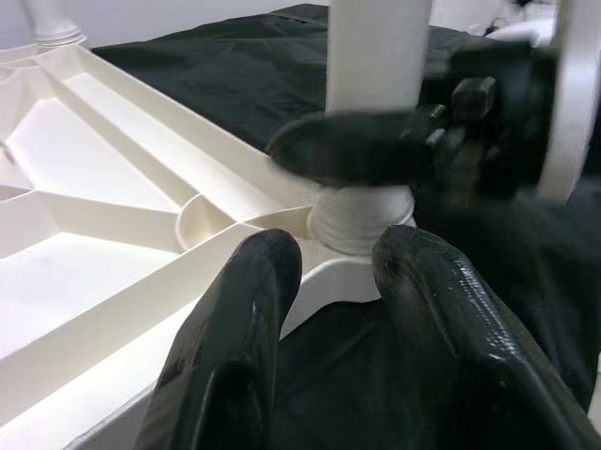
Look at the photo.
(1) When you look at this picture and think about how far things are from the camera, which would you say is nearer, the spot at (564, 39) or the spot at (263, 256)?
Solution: The spot at (263, 256).
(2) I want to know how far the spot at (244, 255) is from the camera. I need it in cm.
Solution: 8.0 cm.
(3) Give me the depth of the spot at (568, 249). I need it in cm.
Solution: 24.4 cm.
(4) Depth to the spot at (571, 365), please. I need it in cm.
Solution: 19.0 cm.
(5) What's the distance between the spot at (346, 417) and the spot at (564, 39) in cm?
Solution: 16.6 cm.
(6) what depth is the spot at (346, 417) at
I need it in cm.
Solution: 16.9 cm.
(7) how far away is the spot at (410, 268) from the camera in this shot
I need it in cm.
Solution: 7.5 cm.
